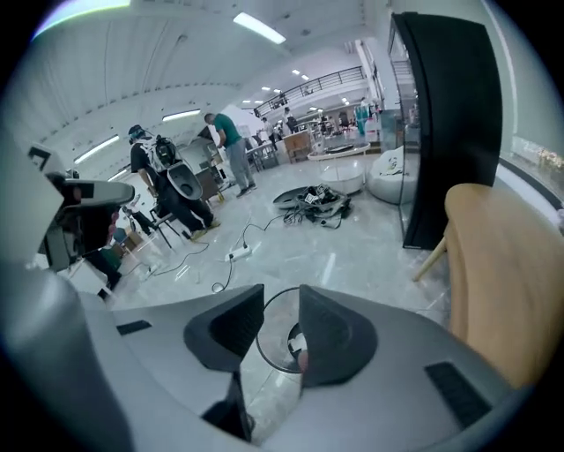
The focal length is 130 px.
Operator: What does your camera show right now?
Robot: I see a large, bright indoor space with a shiny tiled floor, a few people standing on the left, a pile of cables and dark items on the floor, a tall black cabinet and a wooden table on the right, and my gripper in front.
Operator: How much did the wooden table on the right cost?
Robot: I can't tell its price from the picture.
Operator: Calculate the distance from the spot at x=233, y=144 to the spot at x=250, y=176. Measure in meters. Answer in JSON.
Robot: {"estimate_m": 0.68}
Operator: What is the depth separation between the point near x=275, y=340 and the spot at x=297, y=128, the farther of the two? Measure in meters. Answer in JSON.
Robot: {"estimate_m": 3.46}
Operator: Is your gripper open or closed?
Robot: My gripper is partly open, with a gap between its two fingers.
